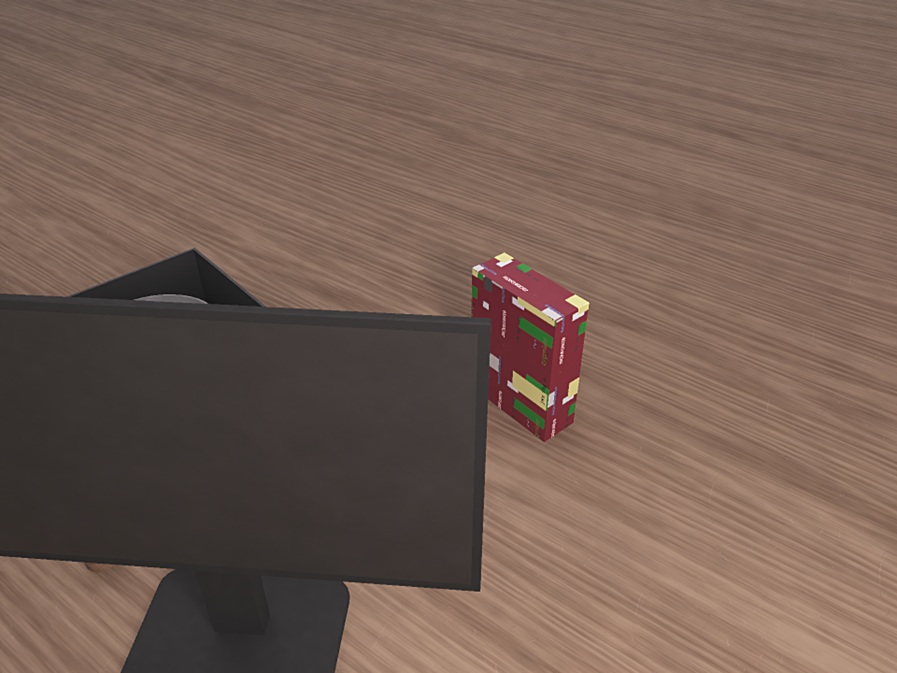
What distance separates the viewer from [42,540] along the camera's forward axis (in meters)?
0.77

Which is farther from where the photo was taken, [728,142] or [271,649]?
[728,142]

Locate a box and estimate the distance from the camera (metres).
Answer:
[531, 343], 1.028 metres

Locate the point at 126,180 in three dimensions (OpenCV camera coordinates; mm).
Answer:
(-694, -336, 1720)

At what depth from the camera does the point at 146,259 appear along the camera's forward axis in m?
1.47

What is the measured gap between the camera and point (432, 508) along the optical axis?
69.0 cm

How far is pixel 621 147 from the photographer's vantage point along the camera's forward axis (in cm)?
185.1

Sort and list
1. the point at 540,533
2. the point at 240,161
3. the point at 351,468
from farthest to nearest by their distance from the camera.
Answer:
the point at 240,161 → the point at 540,533 → the point at 351,468

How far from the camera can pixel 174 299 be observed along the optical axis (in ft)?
4.01

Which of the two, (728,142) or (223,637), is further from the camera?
(728,142)

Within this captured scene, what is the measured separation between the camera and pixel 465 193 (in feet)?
5.49

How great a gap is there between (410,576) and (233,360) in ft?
0.94

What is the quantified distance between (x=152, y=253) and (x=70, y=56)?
123.0 cm

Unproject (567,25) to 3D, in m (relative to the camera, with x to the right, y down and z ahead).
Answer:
(0.385, -1.005, 2.578)

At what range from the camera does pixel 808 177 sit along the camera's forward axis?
1730 millimetres

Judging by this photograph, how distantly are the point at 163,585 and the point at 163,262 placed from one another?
53.7cm

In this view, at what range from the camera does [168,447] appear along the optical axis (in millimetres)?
671

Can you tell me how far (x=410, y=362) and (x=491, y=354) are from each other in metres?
0.53
